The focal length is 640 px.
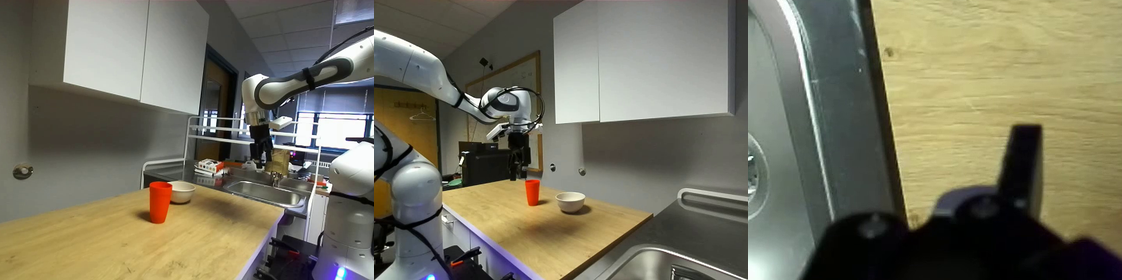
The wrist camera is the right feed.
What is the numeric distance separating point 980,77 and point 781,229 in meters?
0.33

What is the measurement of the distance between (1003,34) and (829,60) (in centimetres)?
13.5

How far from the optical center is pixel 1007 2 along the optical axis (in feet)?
1.30

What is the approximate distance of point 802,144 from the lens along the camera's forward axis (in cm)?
50.2

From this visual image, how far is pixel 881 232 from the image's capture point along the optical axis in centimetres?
11.3

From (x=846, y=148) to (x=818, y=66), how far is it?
6.2 centimetres

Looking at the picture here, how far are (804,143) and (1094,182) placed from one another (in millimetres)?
220

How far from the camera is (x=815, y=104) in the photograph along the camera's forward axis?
0.49 metres

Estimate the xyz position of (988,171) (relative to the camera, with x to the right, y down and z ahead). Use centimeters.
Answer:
(3.6, 2.2, 43.2)

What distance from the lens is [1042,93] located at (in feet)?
1.31

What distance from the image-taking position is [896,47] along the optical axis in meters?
0.44

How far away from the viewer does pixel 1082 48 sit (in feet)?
1.24

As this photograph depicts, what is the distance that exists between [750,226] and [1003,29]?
1.273 feet

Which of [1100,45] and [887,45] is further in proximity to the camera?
[887,45]

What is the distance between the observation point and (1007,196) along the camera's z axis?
0.12 metres

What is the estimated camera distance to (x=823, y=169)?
19.63 inches

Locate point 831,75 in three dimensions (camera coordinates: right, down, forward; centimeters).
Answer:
(-7.0, -4.6, 47.7)

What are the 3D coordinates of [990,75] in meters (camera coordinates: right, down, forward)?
(0.036, -0.042, 0.414)

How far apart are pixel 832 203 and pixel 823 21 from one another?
134 millimetres
